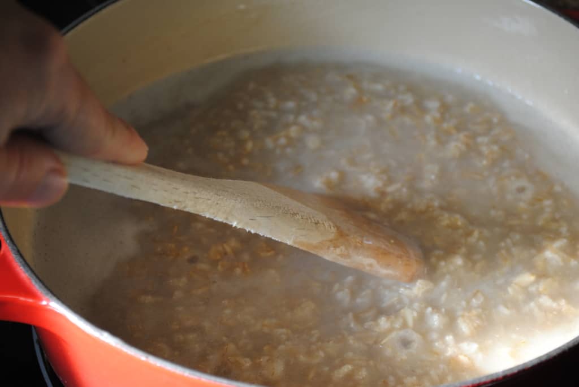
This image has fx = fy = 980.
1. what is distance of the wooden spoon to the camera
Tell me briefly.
Along the camera's viewing axis, the wooden spoon is 17.3 in out.
